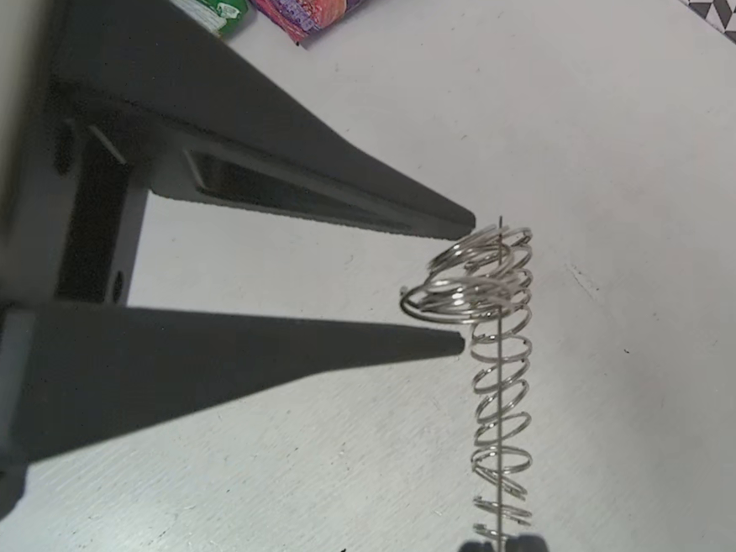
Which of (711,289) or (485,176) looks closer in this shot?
(711,289)

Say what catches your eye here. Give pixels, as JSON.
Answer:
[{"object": "key ring", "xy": [501, 408]}]

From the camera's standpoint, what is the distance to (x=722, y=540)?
318 millimetres

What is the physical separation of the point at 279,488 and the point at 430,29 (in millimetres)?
402

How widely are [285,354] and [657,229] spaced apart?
0.390 metres

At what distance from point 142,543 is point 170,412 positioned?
0.315 m

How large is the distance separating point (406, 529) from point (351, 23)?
42.8 cm

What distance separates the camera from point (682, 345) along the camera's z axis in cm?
36.9

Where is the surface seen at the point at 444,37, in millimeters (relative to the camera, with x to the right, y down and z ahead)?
(79, -217, 529)

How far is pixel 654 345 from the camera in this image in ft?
1.220

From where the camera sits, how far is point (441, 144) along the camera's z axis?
0.471 meters

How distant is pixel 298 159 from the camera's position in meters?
0.108

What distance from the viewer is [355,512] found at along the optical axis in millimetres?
358

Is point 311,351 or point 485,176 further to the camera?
point 485,176

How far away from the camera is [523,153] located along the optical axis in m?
0.458

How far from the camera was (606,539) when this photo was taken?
12.97 inches

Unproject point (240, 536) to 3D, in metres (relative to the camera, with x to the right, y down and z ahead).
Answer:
(-0.071, 0.144, 0.363)

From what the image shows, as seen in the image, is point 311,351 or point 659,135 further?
point 659,135
